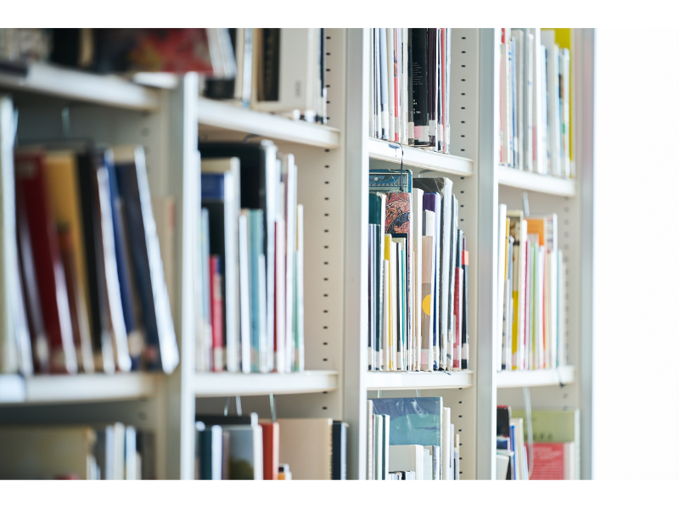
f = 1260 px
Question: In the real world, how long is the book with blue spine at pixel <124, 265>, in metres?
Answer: 0.26 m

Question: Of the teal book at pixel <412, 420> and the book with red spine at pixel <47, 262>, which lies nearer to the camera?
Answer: the book with red spine

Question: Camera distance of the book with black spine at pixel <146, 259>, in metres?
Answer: 1.48 m

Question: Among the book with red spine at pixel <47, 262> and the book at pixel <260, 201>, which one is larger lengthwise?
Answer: the book

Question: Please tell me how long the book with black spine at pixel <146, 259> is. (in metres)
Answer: 0.27 m

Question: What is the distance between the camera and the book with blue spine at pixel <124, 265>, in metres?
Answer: 1.47 m

